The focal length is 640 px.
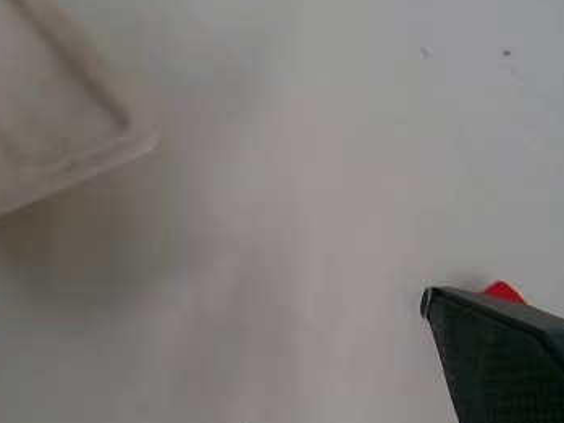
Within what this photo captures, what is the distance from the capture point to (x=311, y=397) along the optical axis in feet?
0.57

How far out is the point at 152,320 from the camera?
17.5 cm

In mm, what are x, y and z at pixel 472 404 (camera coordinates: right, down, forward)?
(26, 27, 92)

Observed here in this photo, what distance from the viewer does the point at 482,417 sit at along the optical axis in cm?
8.9

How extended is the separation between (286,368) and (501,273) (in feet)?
0.32

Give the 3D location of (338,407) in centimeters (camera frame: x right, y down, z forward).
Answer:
(1.5, 5.4, 17.4)

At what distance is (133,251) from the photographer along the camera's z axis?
18.9cm

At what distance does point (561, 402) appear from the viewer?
0.07 metres

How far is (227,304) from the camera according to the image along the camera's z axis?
7.38 inches

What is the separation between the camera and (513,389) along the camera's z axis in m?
0.08

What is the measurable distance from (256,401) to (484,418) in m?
0.09

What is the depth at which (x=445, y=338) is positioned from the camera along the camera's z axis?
4.03 inches

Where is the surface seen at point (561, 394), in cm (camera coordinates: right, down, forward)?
(3.0, 2.0, 7.2)

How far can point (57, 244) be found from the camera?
18.1cm

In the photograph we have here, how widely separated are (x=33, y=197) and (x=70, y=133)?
0.103 feet
